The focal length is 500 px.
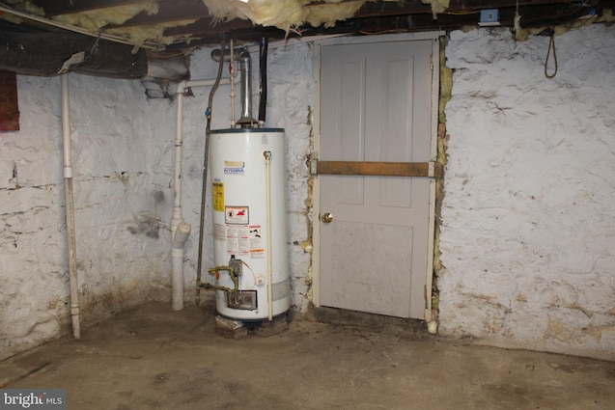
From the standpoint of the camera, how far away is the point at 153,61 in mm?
3417

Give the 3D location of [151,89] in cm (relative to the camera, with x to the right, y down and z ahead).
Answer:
(-120, -89, 385)

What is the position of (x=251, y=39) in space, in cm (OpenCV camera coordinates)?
(-37, -110, 334)

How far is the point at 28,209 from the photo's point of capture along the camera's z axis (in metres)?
3.04

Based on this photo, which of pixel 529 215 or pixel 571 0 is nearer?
pixel 571 0

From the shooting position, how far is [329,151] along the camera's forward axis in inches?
133

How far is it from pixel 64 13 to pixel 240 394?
2.18 metres

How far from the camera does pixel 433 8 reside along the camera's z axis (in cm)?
262

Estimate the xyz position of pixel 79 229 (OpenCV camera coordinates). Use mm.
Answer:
(-1542, 163, 3400)

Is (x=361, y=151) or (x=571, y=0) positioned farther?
(x=361, y=151)

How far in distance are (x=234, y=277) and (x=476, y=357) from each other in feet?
5.13

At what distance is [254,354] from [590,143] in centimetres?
231

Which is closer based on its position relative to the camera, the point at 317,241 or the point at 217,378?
the point at 217,378

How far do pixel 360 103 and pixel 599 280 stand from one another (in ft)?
5.77

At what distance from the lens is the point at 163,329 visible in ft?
11.5

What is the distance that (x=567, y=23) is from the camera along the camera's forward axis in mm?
2762

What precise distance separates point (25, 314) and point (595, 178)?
344cm

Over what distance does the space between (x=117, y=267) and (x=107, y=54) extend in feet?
5.10

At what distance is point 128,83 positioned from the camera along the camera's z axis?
3.75 metres

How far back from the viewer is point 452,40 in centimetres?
302

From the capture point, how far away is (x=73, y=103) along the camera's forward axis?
331 centimetres
